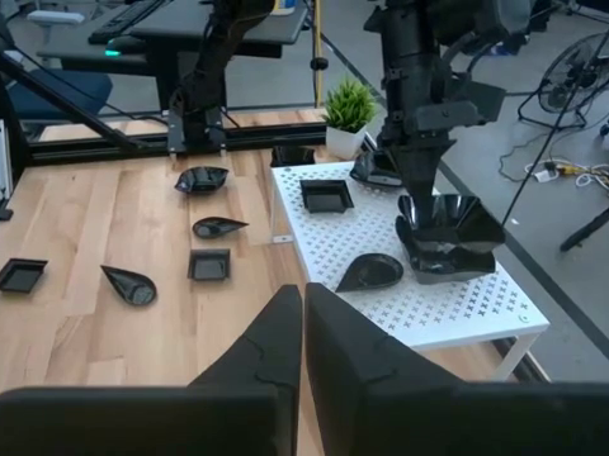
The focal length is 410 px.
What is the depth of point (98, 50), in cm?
121.2
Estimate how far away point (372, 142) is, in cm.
88.3
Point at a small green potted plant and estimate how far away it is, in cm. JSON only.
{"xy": [350, 101], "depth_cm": 80.9}
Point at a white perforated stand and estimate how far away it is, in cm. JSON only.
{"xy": [440, 316], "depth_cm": 40.7}
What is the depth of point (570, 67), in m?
2.766
